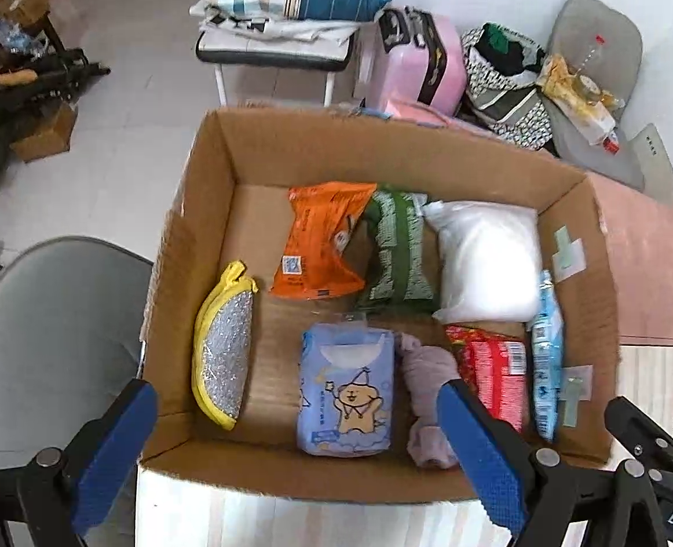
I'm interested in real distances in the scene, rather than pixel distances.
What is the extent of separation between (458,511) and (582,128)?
989 mm

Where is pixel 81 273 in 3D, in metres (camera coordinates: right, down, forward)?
(-0.204, -0.001, 0.232)

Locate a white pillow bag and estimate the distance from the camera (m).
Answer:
[486, 255], 0.260 m

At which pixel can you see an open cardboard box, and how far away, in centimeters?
(200, 231), 23.7 centimeters

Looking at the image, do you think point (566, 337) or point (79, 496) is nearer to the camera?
point (79, 496)

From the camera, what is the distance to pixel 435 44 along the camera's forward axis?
731 millimetres

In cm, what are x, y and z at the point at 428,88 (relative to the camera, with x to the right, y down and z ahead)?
(24.7, -46.8, 79.9)

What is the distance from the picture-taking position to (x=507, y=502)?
6.6 centimetres

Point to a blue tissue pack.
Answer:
(345, 394)

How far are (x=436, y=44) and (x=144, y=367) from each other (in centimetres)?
91.5

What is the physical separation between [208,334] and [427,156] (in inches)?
8.23

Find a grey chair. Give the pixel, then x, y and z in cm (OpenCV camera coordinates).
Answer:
(55, 336), at (-20.8, 4.8, 20.2)

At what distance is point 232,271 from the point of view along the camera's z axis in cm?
27.7

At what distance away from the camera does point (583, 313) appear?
0.25 m

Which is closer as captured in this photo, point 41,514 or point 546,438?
point 41,514

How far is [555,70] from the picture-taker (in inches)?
29.65

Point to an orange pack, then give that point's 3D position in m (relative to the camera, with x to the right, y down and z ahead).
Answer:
(321, 237), at (-0.011, -0.026, 0.258)

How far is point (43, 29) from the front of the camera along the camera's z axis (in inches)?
34.98

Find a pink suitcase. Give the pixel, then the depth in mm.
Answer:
[420, 58], 730 mm

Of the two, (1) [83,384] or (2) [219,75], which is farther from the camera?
(2) [219,75]

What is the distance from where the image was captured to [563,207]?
0.922 feet

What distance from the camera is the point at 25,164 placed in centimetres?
103.9

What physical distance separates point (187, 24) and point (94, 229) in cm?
115.6
